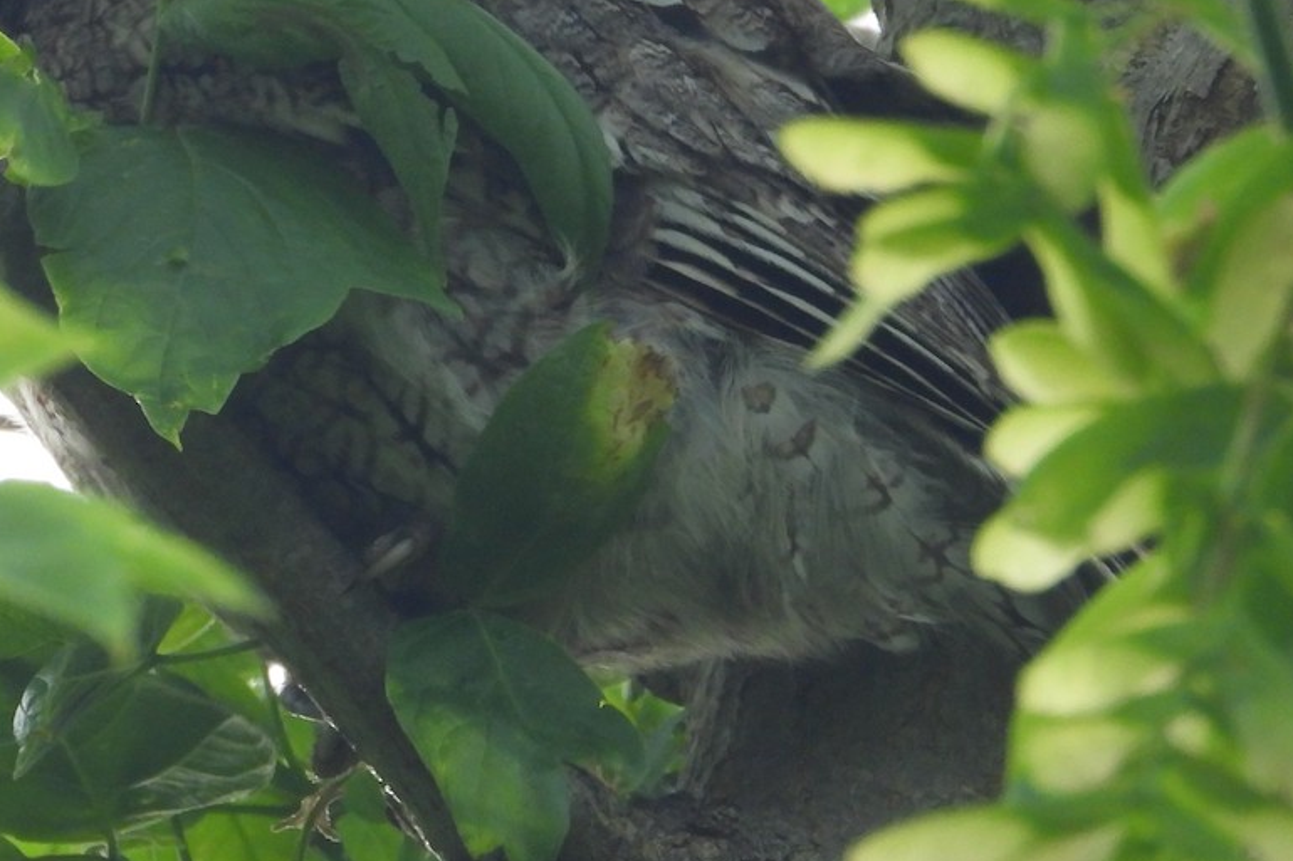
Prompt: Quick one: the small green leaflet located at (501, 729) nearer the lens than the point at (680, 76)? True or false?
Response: true

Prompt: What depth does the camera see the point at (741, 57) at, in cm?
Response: About 64.2 centimetres from the camera.

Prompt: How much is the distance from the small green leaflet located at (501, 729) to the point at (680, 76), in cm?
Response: They're about 16.1 centimetres apart.

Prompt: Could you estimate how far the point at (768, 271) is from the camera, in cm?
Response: Approximately 59.6 centimetres.

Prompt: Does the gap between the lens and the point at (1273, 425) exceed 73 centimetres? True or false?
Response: false

